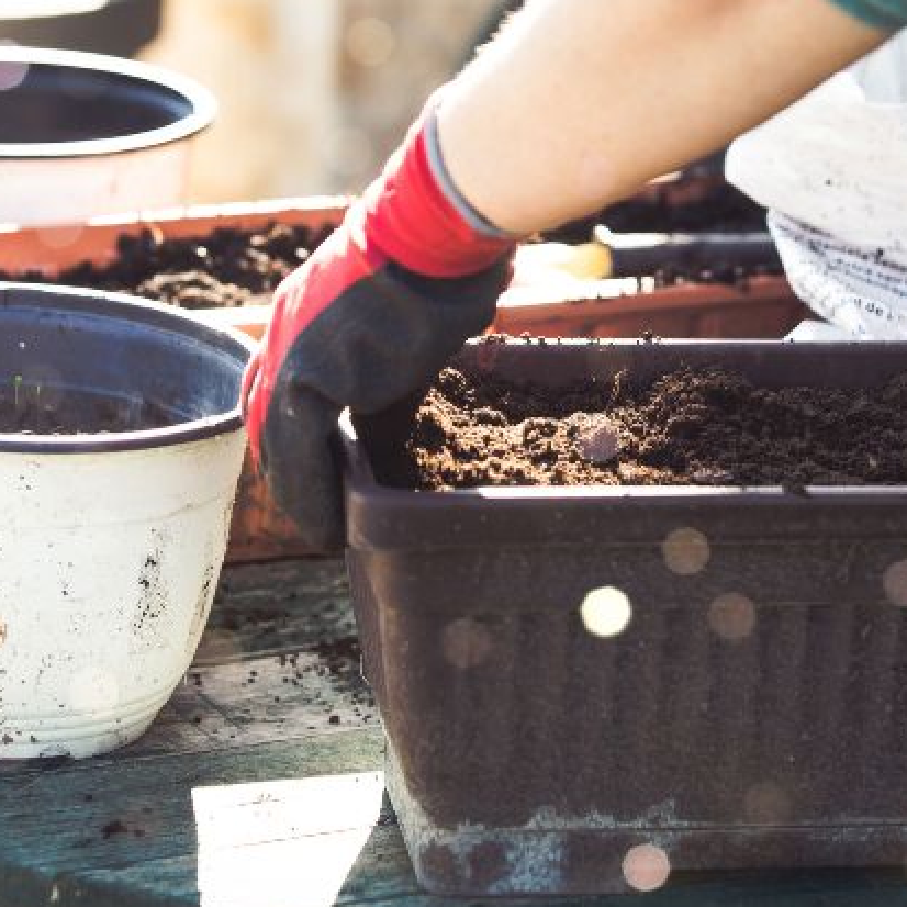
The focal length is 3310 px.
Of the black pot rim at [1, 299] and the red and black gardening glove at [367, 323], the camera is closer to the red and black gardening glove.
The distance between the camera and the surface at [7, 774] comes out to 1.38 m.
The range from the camera to the surface at [25, 648] is 1.37 m.
In this image, the depth of the surface at [214, 736] is roughly 1.42 m.
